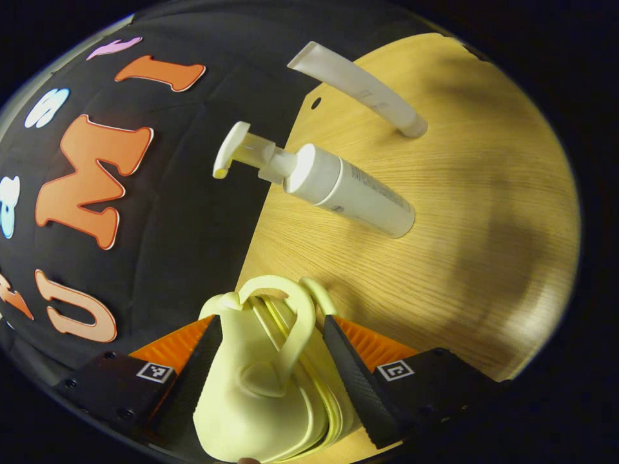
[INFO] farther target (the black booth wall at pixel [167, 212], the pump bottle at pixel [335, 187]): The black booth wall.
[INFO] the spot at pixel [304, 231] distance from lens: 41.9 cm.
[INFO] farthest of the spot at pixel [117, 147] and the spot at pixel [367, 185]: The spot at pixel [117, 147].
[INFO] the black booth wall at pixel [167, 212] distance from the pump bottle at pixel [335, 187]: 52.8 cm.
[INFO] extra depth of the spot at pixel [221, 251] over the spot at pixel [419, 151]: 37.6 cm.
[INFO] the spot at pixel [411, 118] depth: 20.7 cm.
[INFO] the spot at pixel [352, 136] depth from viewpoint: 36.7 cm.
